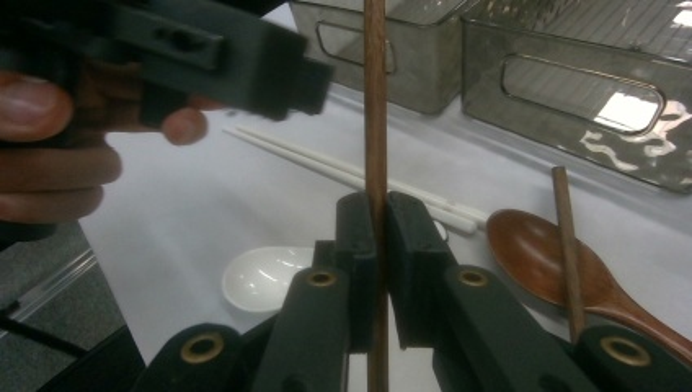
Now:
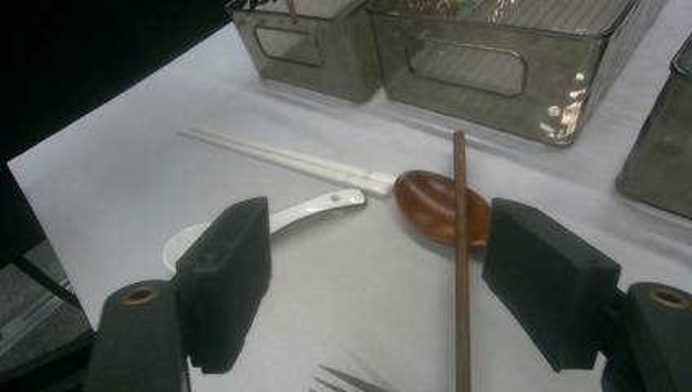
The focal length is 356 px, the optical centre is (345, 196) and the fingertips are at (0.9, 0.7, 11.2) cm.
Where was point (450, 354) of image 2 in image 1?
out of view
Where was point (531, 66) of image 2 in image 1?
[670, 103]
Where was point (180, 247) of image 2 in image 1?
[242, 278]
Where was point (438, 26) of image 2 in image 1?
[548, 46]
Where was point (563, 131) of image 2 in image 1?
[690, 178]
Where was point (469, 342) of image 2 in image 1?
out of view
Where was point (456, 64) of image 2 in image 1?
[558, 86]
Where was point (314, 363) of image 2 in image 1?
out of view
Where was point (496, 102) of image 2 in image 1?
[606, 135]
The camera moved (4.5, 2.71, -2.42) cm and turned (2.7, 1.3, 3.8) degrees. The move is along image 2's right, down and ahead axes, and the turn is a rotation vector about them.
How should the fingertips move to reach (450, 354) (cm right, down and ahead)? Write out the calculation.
In image 1: out of view, so can't triangulate
Depth ~ 16.9 cm
Right of the camera = (x - centre x) * depth / focal length = (450 - 345) * 16.9 / 356 = 5.0 cm
Down from the camera = (y - centre y) * depth / focal length = (354 - 196) * 16.9 / 356 = 7.5 cm
Offset = (right, down, depth) - fingertips = (5.0, 7.5, 16.9) - (0.9, 0.7, 11.2) = (4.1, 6.8, 5.7) cm
Between the fingers? no
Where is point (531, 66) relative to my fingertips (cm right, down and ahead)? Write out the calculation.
In image 1: (670, 103)
Lens distortion: small
With the camera's turn undone = (670, 103) rotated by (-2.7, -1.3, -3.8) degrees = (646, 102)
Disparity in x = 646 - 531 = 115 px
Pixels from centre = 646 - 345 = 301 px
Depth = (focal length * move right - pixels from centre * move ahead) / disparity = (356 * 4.5 - 301 * (-2.42)) / 115 = (1602 - (-728.42)) / 115 = 2330.42 / 115 = 20.3 cm
Right of the camera = (x - centre x) * depth / focal length = (531 - 345) * 20.3 / 356 = 10.6 cm
Down from the camera = (y - centre y) * depth / focal length = (66 - 196) * 20.3 / 356 = -7.4 cm
Offset = (right, down, depth) - fingertips = (10.6, -7.4, 20.3) - (0.9, 0.7, 11.2) = (9.7, -8.1, 9.1) cm
Between the fingers? no
